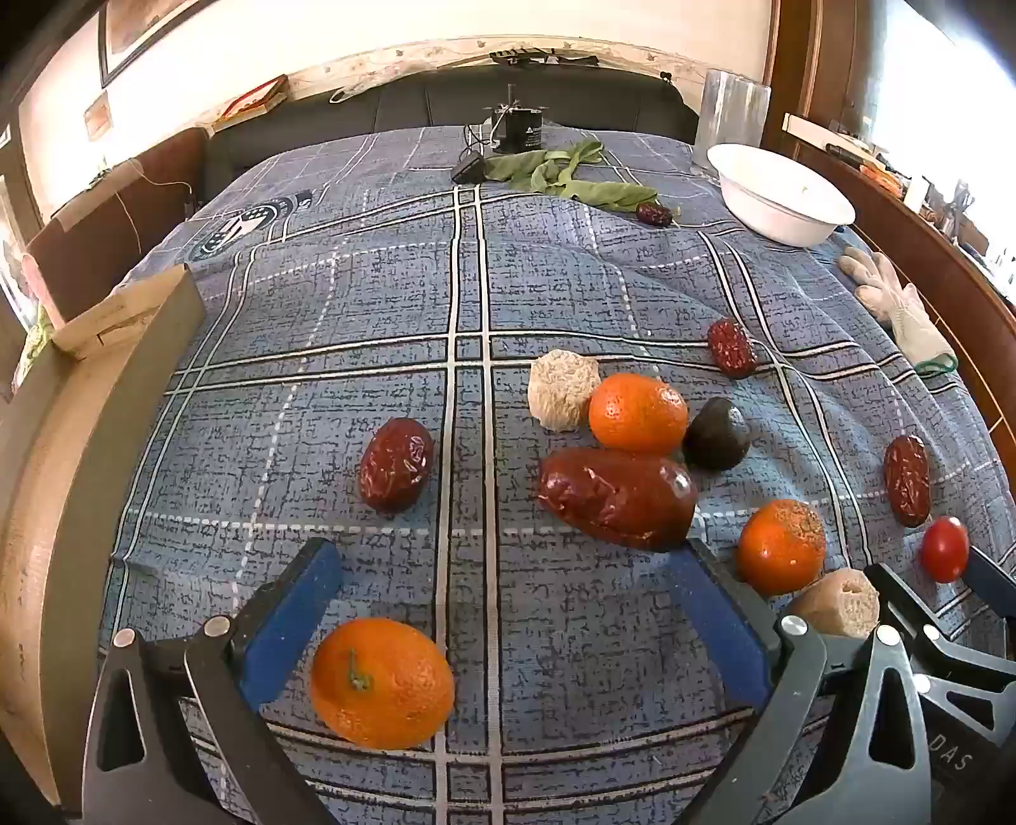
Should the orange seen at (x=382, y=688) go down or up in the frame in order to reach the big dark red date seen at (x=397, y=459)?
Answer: Up
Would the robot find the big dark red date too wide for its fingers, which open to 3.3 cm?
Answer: Nope
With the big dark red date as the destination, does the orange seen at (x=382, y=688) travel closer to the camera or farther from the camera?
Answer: Farther
